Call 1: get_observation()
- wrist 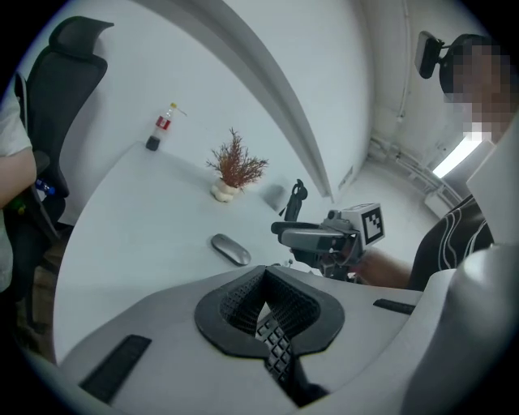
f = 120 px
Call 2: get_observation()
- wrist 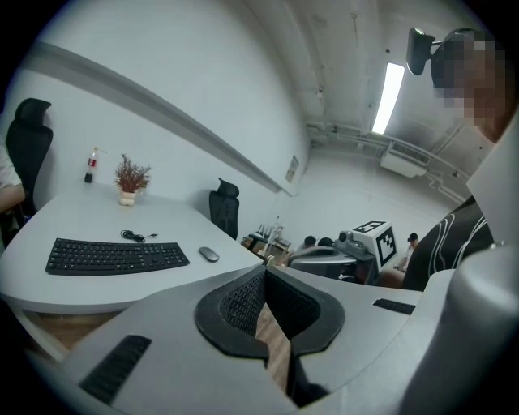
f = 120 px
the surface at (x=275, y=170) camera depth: 201 centimeters.
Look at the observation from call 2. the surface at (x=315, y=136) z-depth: 265 centimeters.
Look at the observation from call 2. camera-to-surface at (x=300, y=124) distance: 211 centimeters.
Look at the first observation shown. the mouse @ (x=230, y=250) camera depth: 27 centimeters.
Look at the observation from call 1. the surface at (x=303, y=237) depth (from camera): 17 centimeters.
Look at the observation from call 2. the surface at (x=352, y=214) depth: 233 centimeters.
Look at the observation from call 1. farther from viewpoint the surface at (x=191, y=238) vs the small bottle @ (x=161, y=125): The small bottle @ (x=161, y=125).
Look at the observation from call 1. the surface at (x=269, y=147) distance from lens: 91 centimeters.
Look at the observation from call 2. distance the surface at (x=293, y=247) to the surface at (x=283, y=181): 157 centimeters.
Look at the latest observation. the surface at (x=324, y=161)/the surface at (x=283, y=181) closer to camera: The surface at (x=283, y=181).
